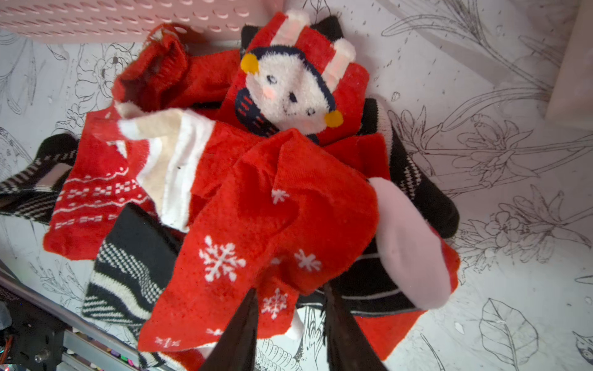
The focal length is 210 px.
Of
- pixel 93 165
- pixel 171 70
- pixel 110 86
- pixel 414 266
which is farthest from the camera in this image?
pixel 110 86

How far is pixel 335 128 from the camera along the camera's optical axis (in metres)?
0.134

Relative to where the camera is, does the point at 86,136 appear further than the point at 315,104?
Yes

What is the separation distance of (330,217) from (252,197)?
0.134 feet

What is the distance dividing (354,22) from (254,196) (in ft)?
0.464

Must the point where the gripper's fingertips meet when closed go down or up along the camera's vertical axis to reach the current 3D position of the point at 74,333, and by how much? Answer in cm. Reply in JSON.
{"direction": "down", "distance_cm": 12.0}

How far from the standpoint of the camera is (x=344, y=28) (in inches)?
6.13

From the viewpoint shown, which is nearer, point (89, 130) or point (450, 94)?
point (450, 94)

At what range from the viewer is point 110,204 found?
0.163 meters

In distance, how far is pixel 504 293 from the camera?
0.144 metres

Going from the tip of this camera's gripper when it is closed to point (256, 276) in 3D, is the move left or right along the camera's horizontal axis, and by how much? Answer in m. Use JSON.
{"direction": "left", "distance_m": 0.017}

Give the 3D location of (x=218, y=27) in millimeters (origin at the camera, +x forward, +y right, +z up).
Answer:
(156, -54, 108)

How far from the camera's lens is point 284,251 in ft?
0.319

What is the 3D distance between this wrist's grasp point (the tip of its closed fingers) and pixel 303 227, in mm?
31

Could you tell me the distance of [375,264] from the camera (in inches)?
3.87

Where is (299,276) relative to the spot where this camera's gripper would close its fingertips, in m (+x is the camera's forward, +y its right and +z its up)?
(0.003, 0.003, 0.009)

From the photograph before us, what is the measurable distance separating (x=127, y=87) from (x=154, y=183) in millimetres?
54

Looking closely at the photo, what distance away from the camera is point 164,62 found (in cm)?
13.8

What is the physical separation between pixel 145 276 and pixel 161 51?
13.7 cm

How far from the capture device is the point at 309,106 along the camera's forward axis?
136mm

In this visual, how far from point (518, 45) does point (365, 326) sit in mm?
191

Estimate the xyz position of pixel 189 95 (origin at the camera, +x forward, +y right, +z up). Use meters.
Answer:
(0.132, -0.064, 0.051)

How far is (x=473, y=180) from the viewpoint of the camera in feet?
0.471

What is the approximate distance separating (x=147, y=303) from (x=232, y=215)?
93mm

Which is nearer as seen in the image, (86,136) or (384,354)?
(384,354)

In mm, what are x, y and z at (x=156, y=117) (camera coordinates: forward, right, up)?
(102, -65, 29)

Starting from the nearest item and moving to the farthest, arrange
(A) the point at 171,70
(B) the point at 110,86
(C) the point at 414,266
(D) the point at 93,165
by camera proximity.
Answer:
(C) the point at 414,266, (A) the point at 171,70, (D) the point at 93,165, (B) the point at 110,86
